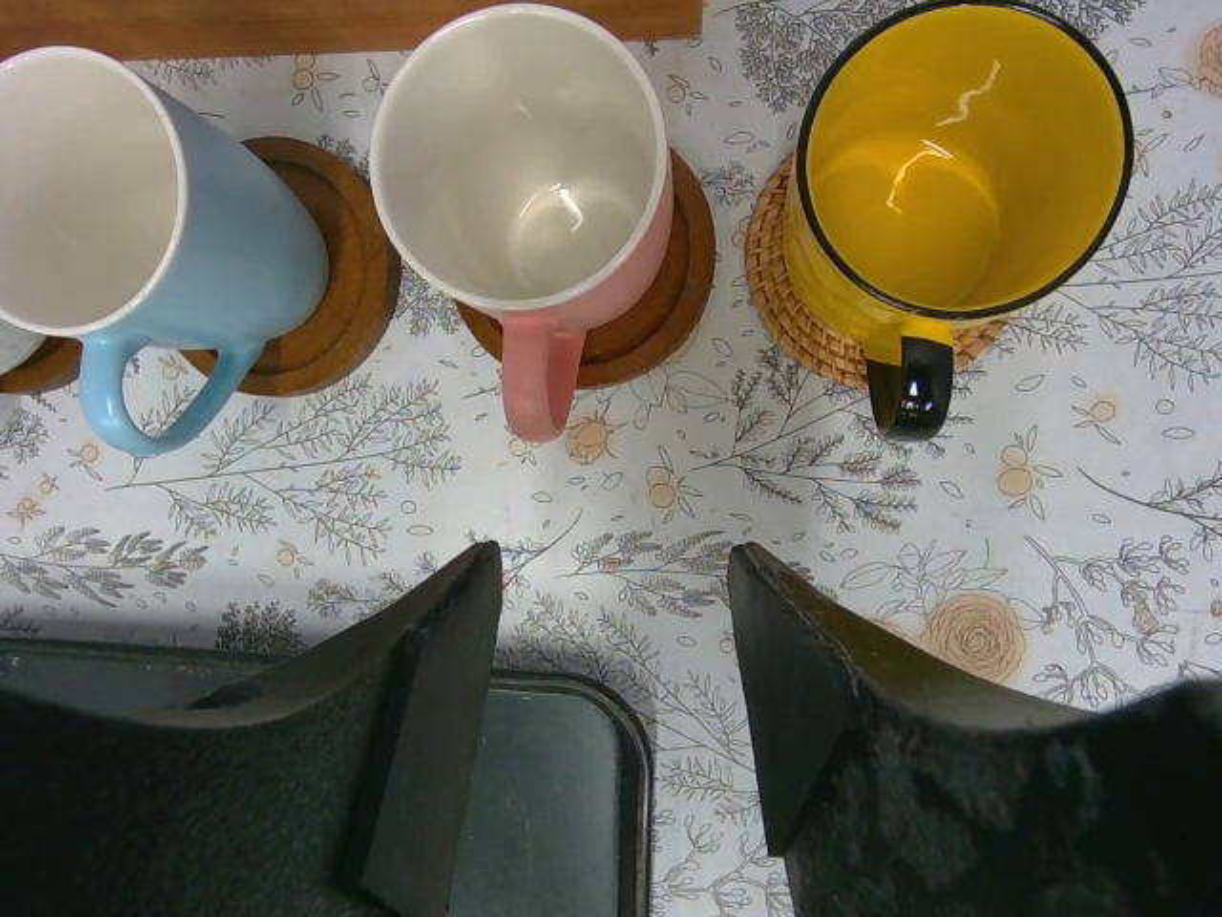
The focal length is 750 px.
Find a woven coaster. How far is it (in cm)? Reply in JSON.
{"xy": [821, 348], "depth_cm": 29.3}
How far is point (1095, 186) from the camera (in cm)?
20.8
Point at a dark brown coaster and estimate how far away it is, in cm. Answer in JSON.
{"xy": [631, 344], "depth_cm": 29.9}
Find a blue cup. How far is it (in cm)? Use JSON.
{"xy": [149, 230], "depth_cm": 27.9}
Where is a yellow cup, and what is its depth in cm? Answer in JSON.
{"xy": [965, 161], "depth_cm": 27.2}
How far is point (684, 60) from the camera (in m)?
0.302
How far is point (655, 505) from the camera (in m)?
0.309
